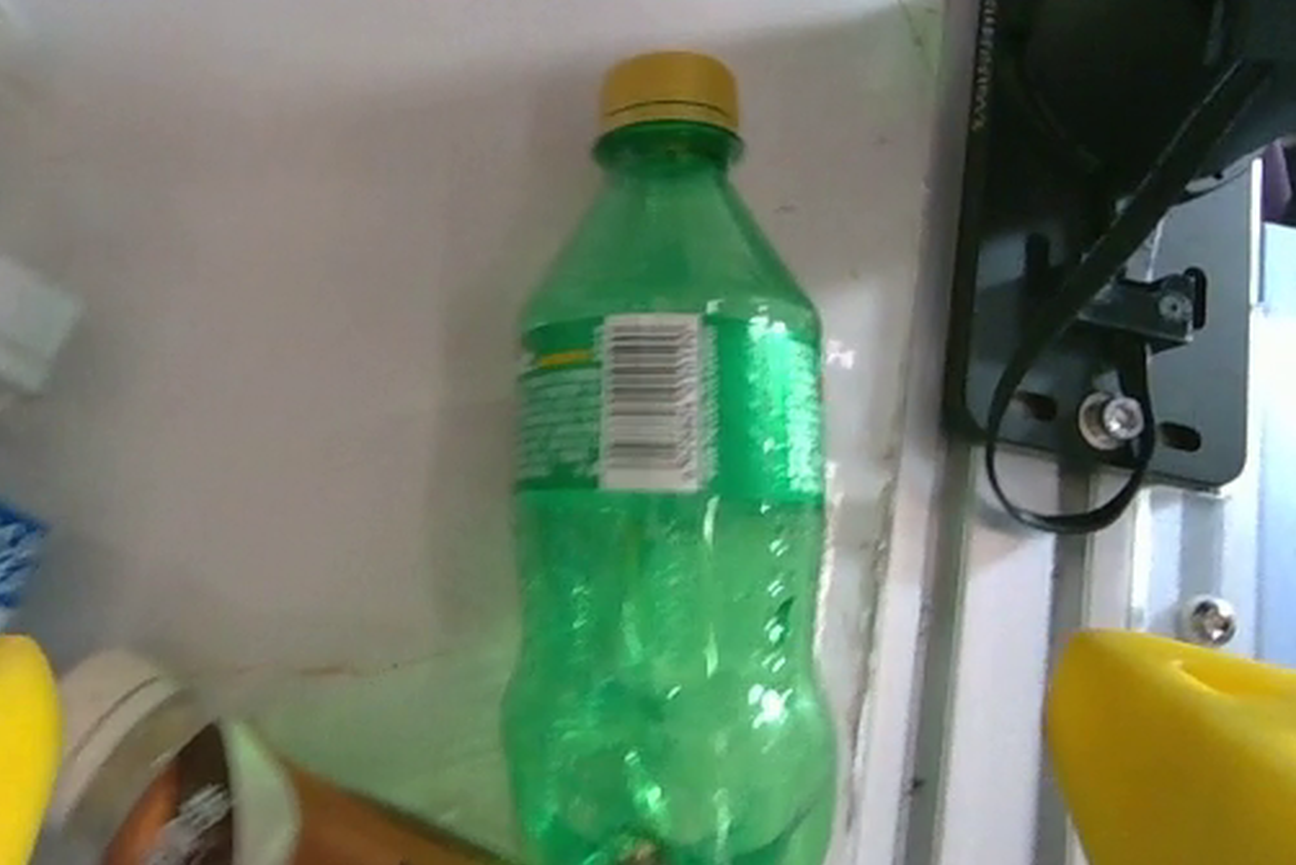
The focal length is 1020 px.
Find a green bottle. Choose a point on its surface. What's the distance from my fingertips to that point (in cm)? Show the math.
Where the fingertips would meet: at (550, 688), depth ≈ 9.4 cm
Green bottle: at (667, 713), depth ≈ 16.6 cm
Forward = object depth − fingertip depth = 16.6 − 9.4 = 7.2 cm
Right of the fingertips ≈ 2.0 cm
Down from the fingertips ≈ 3.1 cm
Straight-line distance = √(forward² + right² + down²) = √(7.2² + 2.0² + 3.1²) = 8.1 cm
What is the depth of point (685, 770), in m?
0.164
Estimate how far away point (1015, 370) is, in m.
0.234
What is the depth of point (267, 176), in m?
0.243
